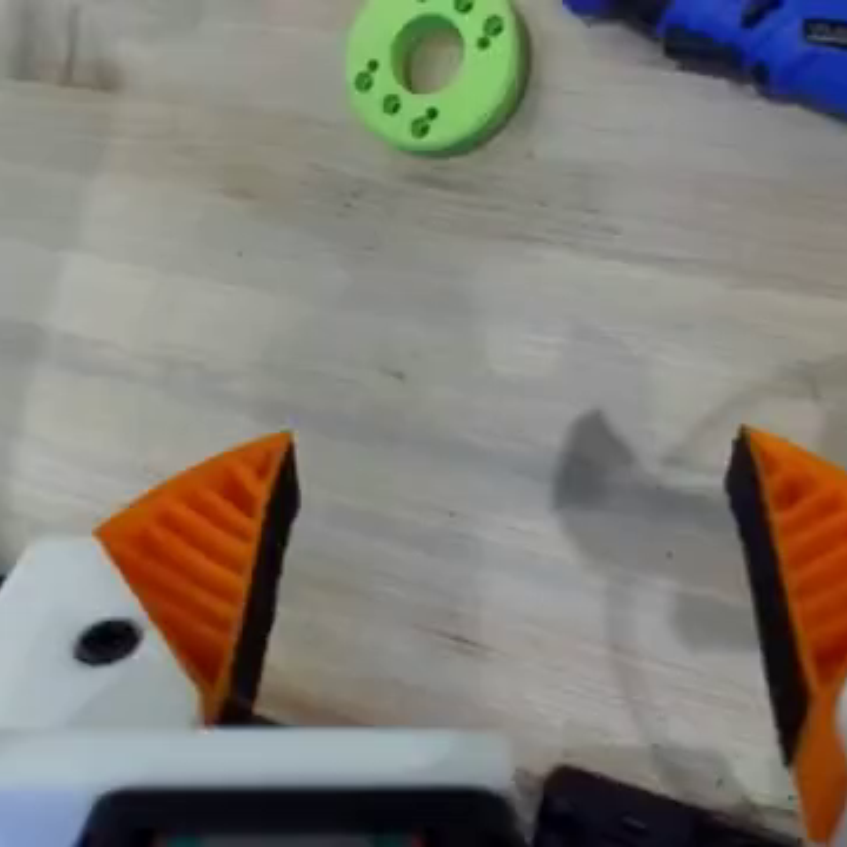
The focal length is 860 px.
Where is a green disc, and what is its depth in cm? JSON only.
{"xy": [443, 121], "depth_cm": 41.2}
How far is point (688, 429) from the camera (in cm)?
40.5
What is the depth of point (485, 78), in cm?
40.5
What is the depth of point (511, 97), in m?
0.413
